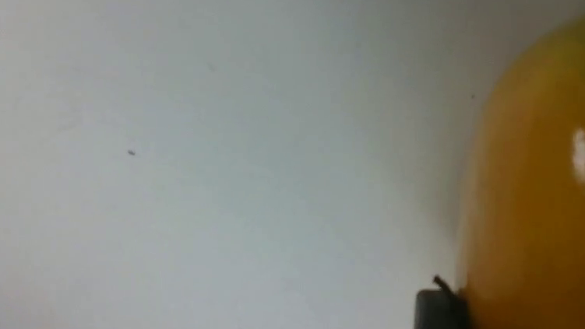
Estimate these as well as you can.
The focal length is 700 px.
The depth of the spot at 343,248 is 14 centimeters.
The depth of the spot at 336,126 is 13 centimeters.
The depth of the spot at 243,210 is 14 centimeters.
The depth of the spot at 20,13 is 12 centimeters.
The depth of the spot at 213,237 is 14 centimeters.
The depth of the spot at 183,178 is 13 centimeters.
